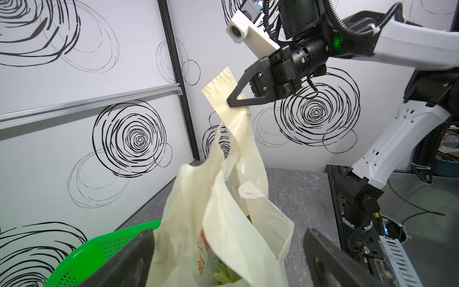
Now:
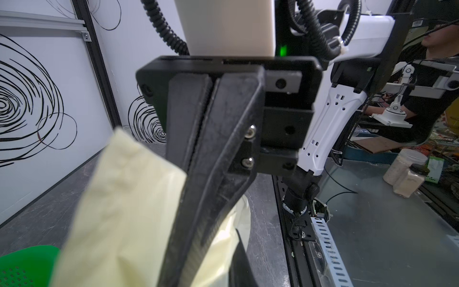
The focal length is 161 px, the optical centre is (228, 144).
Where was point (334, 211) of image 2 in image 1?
[414, 233]
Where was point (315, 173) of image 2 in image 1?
[370, 182]
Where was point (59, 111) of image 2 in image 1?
[164, 142]
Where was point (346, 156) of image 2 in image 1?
[438, 172]
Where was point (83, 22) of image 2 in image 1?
[178, 84]
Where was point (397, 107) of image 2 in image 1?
out of view
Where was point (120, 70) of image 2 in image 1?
[198, 110]
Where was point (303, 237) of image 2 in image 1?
[367, 252]
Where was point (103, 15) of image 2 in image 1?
[189, 77]
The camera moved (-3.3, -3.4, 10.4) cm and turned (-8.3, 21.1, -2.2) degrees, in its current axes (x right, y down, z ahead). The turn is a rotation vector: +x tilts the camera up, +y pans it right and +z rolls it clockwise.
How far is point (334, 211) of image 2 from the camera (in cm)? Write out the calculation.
Same point in image 1: (414, 233)
Lens distortion: small, but non-square pixels can throw off triangulation
Depth ≈ 49.5 cm
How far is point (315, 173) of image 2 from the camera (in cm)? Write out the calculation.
Same point in image 1: (370, 182)
Lens distortion: small
With the camera's turn undone = (370, 182) rotated by (8.3, -21.1, 2.2) degrees = (285, 156)
Disparity in x = 285 − 315 = -30 px
Pixels from centre = 285 − 228 = 57 px
Depth = (focal length × move right − pixels from centre × move ahead) / disparity = (161 × (-3.3) − 57 × 10.4) / (-30) = (-531.3 − 592.8) / (-30) = -1124.1 / (-30) = 37.5 cm
